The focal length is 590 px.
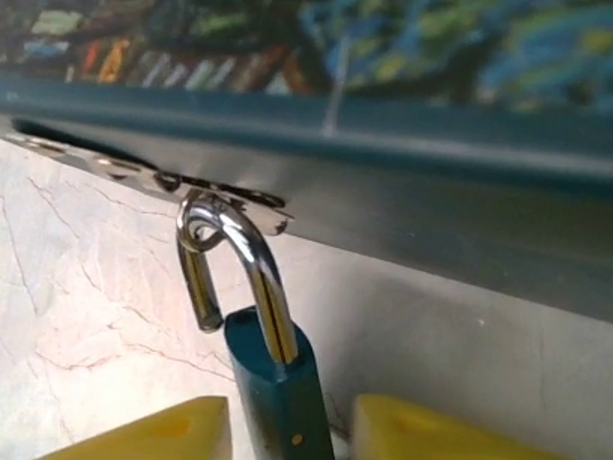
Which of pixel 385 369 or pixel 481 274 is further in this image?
pixel 385 369

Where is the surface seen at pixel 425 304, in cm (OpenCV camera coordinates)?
(2.1, 1.3, 10.4)

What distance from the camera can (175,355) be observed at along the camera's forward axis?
0.137m

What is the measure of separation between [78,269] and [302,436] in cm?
10.7

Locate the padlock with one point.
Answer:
(281, 418)

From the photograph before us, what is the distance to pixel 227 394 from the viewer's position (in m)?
0.125

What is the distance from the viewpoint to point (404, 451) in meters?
0.073

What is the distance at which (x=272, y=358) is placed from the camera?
3.33 inches

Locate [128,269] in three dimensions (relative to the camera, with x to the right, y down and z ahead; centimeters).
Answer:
(-4.8, 1.1, 15.6)

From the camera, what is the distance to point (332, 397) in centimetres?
11.0

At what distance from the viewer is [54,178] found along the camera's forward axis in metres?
0.193

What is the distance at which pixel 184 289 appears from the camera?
0.463ft

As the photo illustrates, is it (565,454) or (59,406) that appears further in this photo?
(59,406)

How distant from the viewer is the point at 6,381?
0.176 m

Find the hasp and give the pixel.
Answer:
(155,179)

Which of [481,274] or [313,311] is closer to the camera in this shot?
[481,274]

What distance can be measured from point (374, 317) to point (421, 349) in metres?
0.011

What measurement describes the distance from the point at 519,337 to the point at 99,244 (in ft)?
0.388

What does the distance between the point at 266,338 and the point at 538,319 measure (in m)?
0.042
